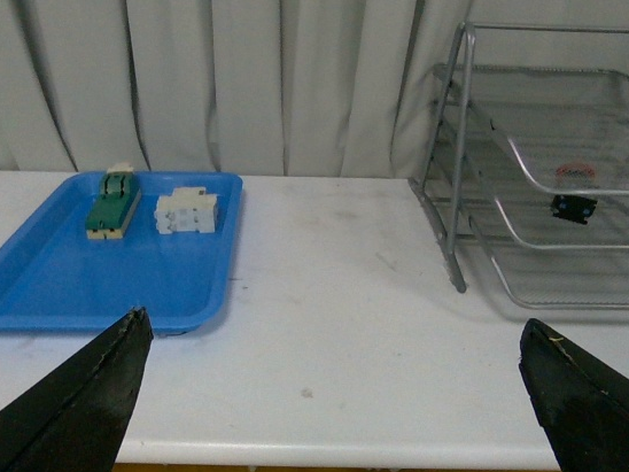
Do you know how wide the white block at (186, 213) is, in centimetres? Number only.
7.8
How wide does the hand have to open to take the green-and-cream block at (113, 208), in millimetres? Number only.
55
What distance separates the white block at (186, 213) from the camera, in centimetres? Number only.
59.6
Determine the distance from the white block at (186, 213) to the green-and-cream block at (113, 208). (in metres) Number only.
0.102
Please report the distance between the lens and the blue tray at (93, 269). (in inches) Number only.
21.6
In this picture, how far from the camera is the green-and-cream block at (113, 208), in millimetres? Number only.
608
